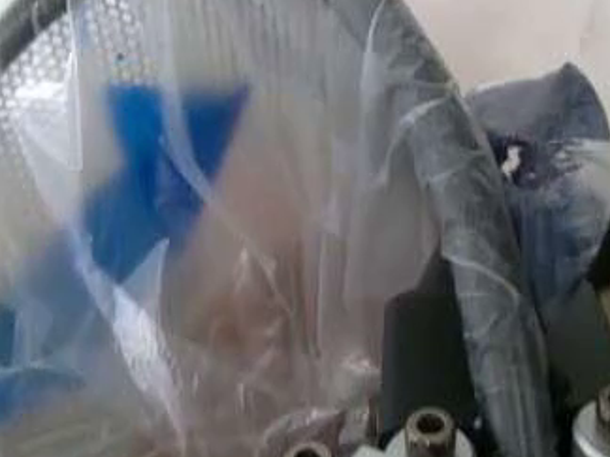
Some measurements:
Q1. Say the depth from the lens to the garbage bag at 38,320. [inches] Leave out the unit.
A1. 8.3

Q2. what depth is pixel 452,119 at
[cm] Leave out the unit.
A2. 10.2

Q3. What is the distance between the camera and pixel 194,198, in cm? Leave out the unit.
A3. 19.4

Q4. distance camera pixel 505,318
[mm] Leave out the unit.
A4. 93

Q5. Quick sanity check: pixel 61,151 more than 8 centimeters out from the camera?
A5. Yes

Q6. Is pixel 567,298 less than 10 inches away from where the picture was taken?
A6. Yes

